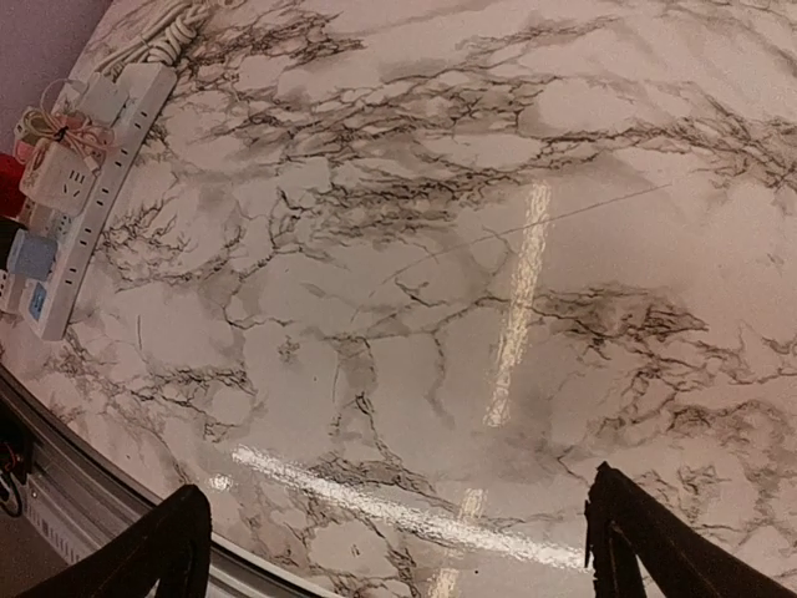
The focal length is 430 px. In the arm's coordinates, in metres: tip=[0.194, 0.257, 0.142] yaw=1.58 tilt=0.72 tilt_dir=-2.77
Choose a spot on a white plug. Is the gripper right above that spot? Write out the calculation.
White plug: at (56, 180)
Where the gripper would land: (468, 441)
Gap right in the picture ≈ -0.331 m
Gap up in the picture ≈ 0.198 m
Picture right, in the arm's axes = (cos(yaw), sin(yaw)) = (cos(1.58), sin(1.58)) = (-0.009, 1.000)
Picture up, in the arm's axes = (-sin(yaw), cos(yaw)) = (-1.000, -0.009)
Move = gap right * picture right + gap up * picture up = -0.331 * (-0.009, 1.000) + 0.198 * (-1.000, -0.009) = (-0.195, -0.333) m
Goal = tip + move = (0.194, 0.257) + (-0.195, -0.333) = (-0.001, -0.076) m
Length of the move = sqrt((-0.195)^2 + (-0.333)^2) = 0.386 m
Lined up (within 0.02 m)? 0.386 >= 0.02, so no
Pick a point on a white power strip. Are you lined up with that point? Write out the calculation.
White power strip: at (147, 84)
Where the gripper would land: (468, 441)
Gap right in the picture ≈ -0.282 m
Gap up in the picture ≈ 0.312 m
Picture right, in the arm's axes = (cos(yaw), sin(yaw)) = (cos(1.58), sin(1.58)) = (-0.009, 1.000)
Picture up, in the arm's axes = (-sin(yaw), cos(yaw)) = (-1.000, -0.009)
Move = gap right * picture right + gap up * picture up = -0.282 * (-0.009, 1.000) + 0.312 * (-1.000, -0.009) = (-0.309, -0.285) m
Goal = tip + move = (0.194, 0.257) + (-0.309, -0.285) = (-0.115, -0.028) m
Length of the move = sqrt((-0.309)^2 + (-0.285)^2) = 0.420 m
Lined up (within 0.02 m)? 0.420 >= 0.02, so no
